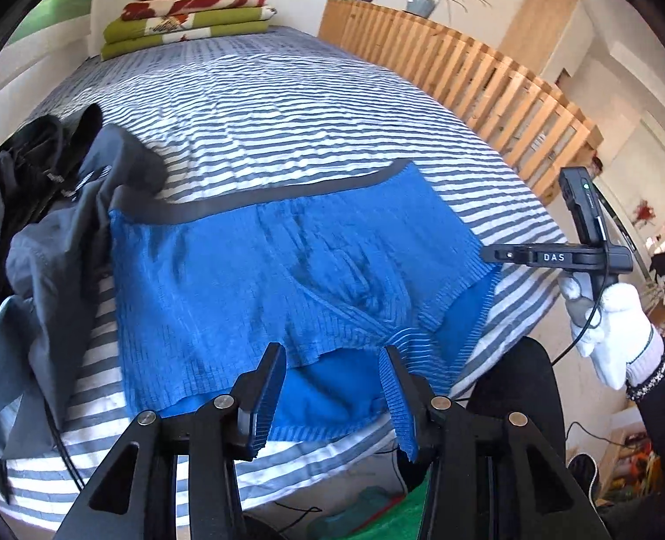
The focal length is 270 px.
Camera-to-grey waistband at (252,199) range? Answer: 30.6 centimetres
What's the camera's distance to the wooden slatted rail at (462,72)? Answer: 56.4 centimetres
